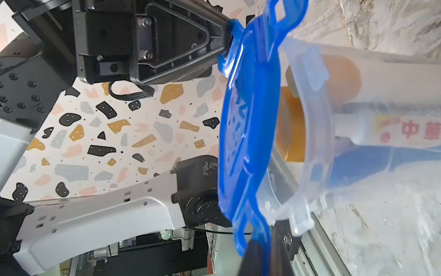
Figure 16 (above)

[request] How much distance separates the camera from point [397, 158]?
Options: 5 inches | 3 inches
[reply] 5 inches
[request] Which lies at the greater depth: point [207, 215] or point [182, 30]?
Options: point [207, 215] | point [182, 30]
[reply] point [207, 215]
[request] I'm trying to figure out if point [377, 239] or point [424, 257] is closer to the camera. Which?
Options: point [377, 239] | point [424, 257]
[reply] point [424, 257]
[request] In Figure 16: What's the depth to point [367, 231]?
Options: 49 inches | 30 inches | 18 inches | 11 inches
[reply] 11 inches
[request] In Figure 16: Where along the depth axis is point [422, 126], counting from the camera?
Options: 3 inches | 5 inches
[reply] 5 inches
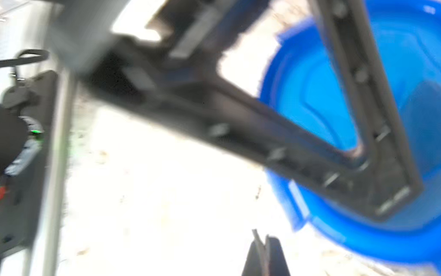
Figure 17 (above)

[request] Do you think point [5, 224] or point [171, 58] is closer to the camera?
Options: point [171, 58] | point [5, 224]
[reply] point [171, 58]
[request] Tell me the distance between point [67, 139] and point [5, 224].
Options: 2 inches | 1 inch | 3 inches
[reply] 3 inches
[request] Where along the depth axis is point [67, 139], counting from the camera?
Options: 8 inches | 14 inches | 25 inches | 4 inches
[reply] 14 inches
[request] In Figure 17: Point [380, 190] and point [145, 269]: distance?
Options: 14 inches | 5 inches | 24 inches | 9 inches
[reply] 9 inches
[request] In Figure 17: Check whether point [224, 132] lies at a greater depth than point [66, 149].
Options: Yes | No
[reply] No
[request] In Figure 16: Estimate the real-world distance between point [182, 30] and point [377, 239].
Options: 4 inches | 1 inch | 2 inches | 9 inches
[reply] 9 inches
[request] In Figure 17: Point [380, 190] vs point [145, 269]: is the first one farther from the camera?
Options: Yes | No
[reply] No
